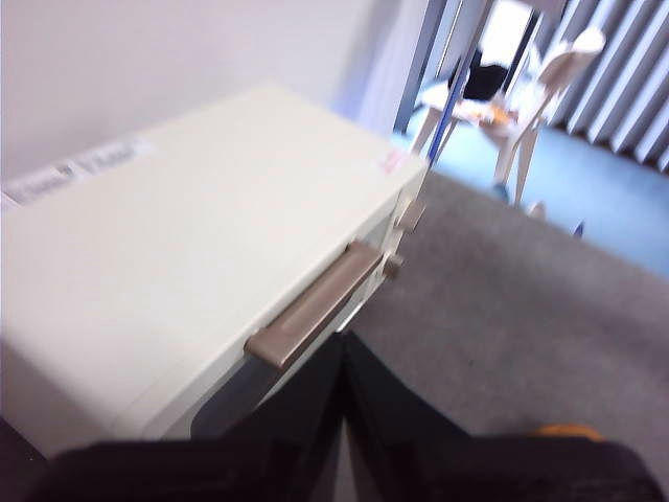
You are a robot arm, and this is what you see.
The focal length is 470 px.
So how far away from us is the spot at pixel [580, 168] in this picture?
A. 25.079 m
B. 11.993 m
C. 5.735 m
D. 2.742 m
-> D.
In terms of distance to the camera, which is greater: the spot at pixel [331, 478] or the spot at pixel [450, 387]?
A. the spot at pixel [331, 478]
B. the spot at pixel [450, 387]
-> B.
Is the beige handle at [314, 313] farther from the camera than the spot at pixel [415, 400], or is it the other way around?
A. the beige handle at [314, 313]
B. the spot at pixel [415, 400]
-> A.
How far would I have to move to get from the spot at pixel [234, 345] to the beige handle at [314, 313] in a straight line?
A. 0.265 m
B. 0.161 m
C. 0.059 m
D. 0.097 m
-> C.
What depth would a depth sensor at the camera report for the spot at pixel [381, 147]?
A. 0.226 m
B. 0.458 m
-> B.
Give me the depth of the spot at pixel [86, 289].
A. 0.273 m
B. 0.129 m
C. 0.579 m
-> A.
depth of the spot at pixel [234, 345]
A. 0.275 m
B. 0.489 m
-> A.
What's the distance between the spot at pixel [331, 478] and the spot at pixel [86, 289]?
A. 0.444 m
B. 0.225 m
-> B.
